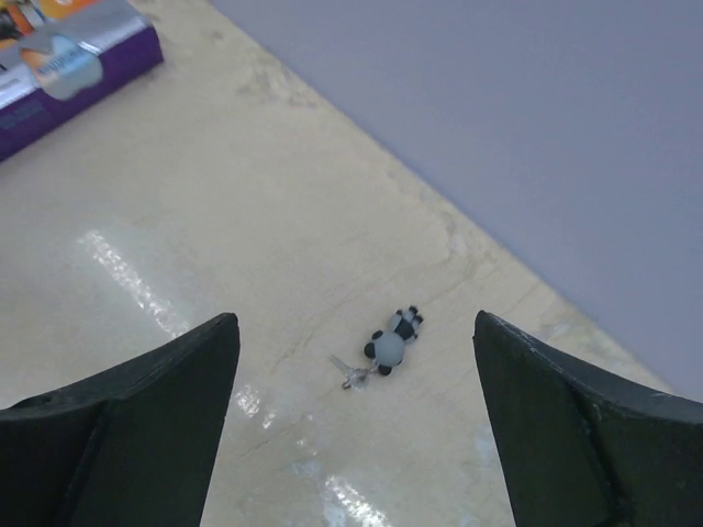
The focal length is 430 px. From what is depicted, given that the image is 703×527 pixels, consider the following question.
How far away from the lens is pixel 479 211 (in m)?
0.383

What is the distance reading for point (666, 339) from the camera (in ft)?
1.123

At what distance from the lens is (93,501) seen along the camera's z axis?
7.0cm

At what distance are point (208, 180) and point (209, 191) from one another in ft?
0.035

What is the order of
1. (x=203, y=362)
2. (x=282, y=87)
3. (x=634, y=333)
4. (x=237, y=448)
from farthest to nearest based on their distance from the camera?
(x=282, y=87) → (x=634, y=333) → (x=237, y=448) → (x=203, y=362)

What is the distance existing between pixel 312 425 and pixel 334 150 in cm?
23.7

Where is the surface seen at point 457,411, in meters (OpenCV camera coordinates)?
(0.075, 0.109, 0.332)

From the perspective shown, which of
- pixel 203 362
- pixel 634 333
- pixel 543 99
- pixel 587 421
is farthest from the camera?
pixel 634 333

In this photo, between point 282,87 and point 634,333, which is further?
point 282,87

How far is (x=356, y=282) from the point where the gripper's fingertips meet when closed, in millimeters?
205

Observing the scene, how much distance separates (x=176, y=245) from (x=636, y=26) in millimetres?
327

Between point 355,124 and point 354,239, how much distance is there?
4.78 inches

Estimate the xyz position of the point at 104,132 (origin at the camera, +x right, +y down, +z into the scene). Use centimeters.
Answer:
(-21.6, -11.7, 36.2)

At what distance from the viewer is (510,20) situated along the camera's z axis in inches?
10.02

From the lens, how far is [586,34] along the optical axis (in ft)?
0.765

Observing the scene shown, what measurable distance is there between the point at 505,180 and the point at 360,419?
0.706 feet

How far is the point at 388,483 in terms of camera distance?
30.5 cm

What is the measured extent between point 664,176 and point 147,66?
0.414m

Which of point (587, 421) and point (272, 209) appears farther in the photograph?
point (272, 209)

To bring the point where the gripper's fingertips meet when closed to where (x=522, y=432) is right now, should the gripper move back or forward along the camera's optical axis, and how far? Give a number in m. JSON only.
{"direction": "back", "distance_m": 0.044}

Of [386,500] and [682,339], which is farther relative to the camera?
[682,339]

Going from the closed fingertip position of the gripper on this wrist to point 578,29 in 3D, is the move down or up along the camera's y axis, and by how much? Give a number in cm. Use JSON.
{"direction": "up", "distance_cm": 15.0}

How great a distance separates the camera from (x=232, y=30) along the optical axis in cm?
42.6

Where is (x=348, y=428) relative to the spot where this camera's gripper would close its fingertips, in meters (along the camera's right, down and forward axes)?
(-0.007, 0.097, 0.164)

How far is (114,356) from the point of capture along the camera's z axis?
303 millimetres

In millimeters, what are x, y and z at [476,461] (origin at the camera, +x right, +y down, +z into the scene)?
(87, 143, 321)

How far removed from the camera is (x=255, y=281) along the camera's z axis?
0.340m
